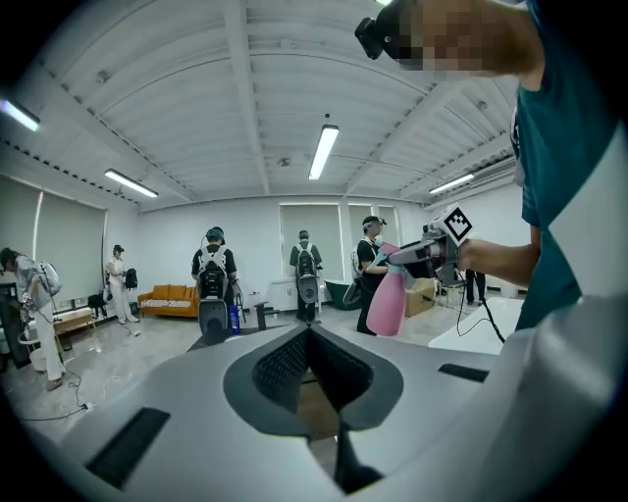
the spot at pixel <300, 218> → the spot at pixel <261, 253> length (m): 1.3
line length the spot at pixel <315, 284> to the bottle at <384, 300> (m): 2.5
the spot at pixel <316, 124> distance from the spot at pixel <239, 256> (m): 3.1
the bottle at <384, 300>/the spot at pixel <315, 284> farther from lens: spot at pixel <315, 284>
